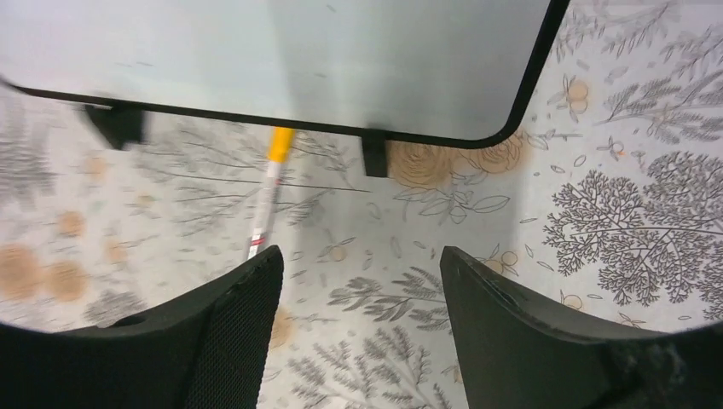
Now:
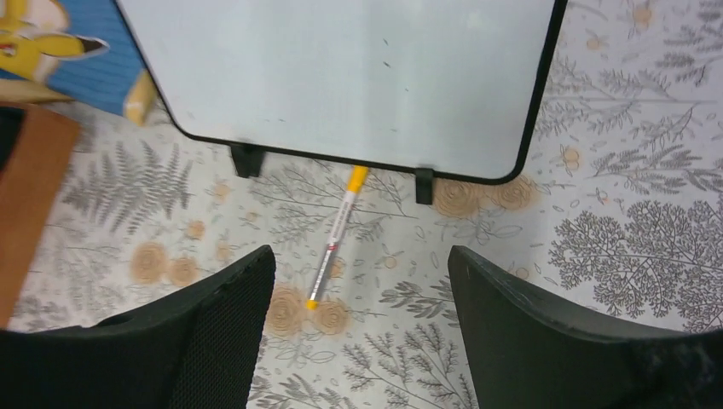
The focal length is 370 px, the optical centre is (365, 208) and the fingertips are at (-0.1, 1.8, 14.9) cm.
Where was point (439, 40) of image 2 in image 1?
out of view
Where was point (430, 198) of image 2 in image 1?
[384, 166]
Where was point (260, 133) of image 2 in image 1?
[128, 84]
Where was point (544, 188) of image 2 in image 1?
[539, 141]
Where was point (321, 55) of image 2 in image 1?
out of view
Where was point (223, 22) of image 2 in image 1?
out of view
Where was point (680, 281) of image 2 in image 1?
[707, 257]
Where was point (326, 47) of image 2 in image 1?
out of view
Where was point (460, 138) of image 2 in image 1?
[426, 84]
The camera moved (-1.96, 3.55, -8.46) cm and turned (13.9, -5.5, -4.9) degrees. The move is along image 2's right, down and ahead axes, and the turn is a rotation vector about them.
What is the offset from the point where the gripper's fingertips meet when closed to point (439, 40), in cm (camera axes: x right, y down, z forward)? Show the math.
In image 1: out of view, so can't triangulate
Estimated depth ≈ 20.6 cm
Right of the camera = (x - centre x) × depth / focal length = (439 - 365) × 20.6 / 370 = 4.1 cm
Down from the camera = (y - centre y) × depth / focal length = (40 - 208) × 20.6 / 370 = -9.4 cm
From the fingertips = (right, down, depth) - fingertips = (4.1, -9.4, 20.6) - (-0.1, 1.8, 14.9) = (4.2, -11.2, 5.7) cm
If I closed now, would that point be between the fingertips? no
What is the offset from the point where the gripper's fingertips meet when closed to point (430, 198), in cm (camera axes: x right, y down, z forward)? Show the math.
In image 1: (384, 166)
Lens distortion: small
With the camera's turn undone = (384, 166) rotated by (-13.9, 5.5, 4.9) degrees = (420, 260)
Shift in y = 260 - 198 = 62 px
Pixels from centre = 260 - 208 = 52 px
Depth = (focal length × move down - pixels from centre × move ahead) / shift = (370 × 3.55 - 52 × (-8.46)) / 62 = (1313.5 - (-439.92)) / 62 = 1753.42 / 62 = 28.3 cm
Right of the camera = (x - centre x) × depth / focal length = (430 - 365) × 28.3 / 370 = 5.0 cm
Down from the camera = (y - centre y) × depth / focal length = (198 - 208) × 28.3 / 370 = -0.8 cm
From the fingertips = (right, down, depth) - fingertips = (5.0, -0.8, 28.3) - (-0.1, 1.8, 14.9) = (5.1, -2.6, 13.4) cm
If I closed now, would that point be between the fingertips? no
